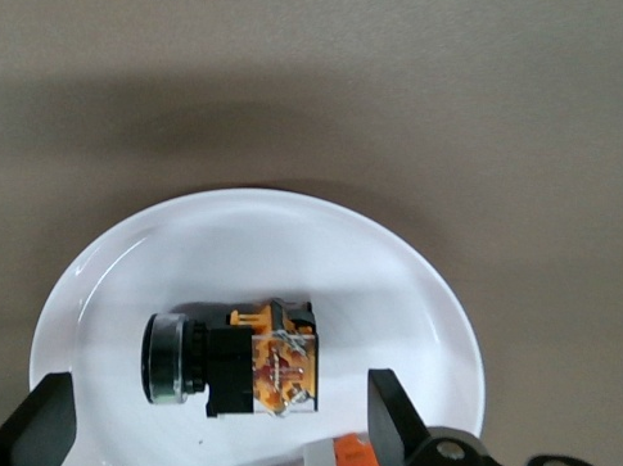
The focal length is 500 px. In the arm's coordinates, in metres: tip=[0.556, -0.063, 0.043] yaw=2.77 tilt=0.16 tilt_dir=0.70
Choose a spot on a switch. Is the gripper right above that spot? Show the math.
Switch: pixel (231, 357)
Spot straight below the gripper: (228, 341)
Gap right in the image ≈ 0.002 m
Gap up in the image ≈ -0.005 m
Image right, in the arm's axes = (cos(yaw), sin(yaw)) = (cos(2.77), sin(2.77)) = (-0.932, 0.363)
Image up, in the arm's axes = (-sin(yaw), cos(yaw)) = (-0.363, -0.932)
Move = gap right × image right + gap up × image up = 0.002 × (-0.932, 0.363) + (-0.005) × (-0.363, -0.932) = (0.000, 0.005) m
Target = tip + move = (0.556, -0.063) + (0.000, 0.005) = (0.556, -0.058) m
Length of the move = √(0.000² + 0.005²) = 0.005 m
Lined up (within 0.02 m)? 0.005 < 0.02, so yes
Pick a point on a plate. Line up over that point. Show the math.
Plate: pixel (226, 241)
Spot straight below the gripper: (228, 341)
Gap right in the image ≈ -0.002 m
Gap up in the image ≈ 0.033 m
Image right, in the arm's axes = (cos(yaw), sin(yaw)) = (cos(2.77), sin(2.77)) = (-0.932, 0.363)
Image up, in the arm's axes = (-sin(yaw), cos(yaw)) = (-0.363, -0.932)
Move = gap right × image right + gap up × image up = -0.002 × (-0.932, 0.363) + 0.033 × (-0.363, -0.932) = (-0.010, -0.031) m
Target = tip + move = (0.556, -0.063) + (-0.010, -0.031) = (0.546, -0.094) m
Length of the move = √((-0.010)² + (-0.031)²) = 0.033 m
Lined up before moving (within 0.02 m)? 0.033 ≥ 0.02, so no
